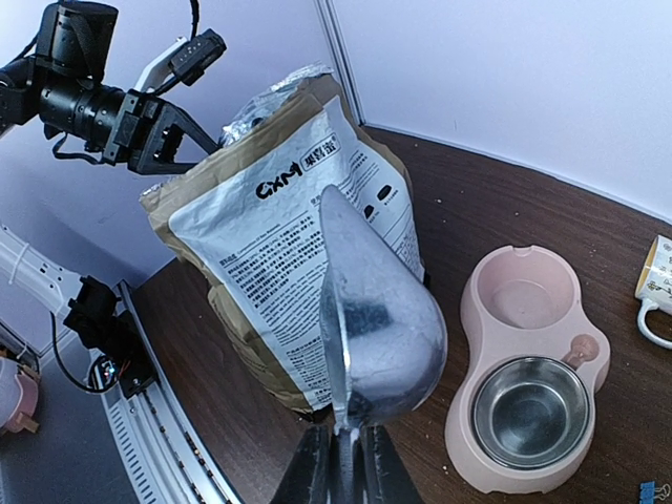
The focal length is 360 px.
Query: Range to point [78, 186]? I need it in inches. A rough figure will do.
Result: roughly 22 in
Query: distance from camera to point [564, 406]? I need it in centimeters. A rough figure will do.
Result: roughly 29 cm
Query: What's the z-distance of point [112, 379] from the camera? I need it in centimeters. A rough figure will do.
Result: roughly 49 cm
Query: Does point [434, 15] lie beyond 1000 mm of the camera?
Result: no
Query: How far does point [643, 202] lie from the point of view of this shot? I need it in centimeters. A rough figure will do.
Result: roughly 47 cm
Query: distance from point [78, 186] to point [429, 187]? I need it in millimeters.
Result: roughly 683 mm
